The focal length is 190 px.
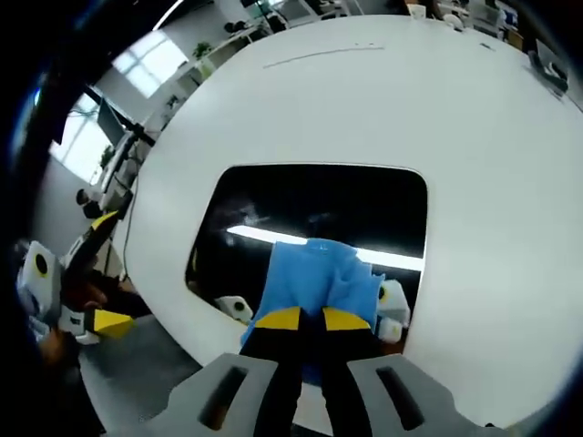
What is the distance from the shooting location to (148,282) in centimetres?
22.9

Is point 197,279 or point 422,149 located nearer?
point 422,149

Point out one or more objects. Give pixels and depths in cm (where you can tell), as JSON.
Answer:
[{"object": "dark rectangular mirror", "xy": [310, 206]}, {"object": "crumpled blue cleaning cloth", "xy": [314, 276], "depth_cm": 11.1}]

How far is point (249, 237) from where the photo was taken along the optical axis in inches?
6.86

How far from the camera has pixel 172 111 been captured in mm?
3239

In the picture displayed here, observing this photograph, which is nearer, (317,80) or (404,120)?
(404,120)

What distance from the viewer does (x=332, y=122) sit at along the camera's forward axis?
0.651 ft

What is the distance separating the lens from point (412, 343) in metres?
0.099

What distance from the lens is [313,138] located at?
7.78 inches

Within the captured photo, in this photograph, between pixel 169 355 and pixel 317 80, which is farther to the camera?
pixel 317 80

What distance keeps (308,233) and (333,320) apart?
7.7 cm

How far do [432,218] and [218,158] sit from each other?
27.8cm

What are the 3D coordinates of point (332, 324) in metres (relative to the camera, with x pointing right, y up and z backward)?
(0.015, -0.052, -0.087)

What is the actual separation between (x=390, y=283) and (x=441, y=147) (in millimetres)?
139

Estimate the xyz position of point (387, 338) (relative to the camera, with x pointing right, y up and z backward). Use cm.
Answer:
(5.7, -7.7, -10.2)

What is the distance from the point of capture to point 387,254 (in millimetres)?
124

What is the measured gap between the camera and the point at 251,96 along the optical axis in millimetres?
306

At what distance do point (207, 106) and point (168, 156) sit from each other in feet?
0.541
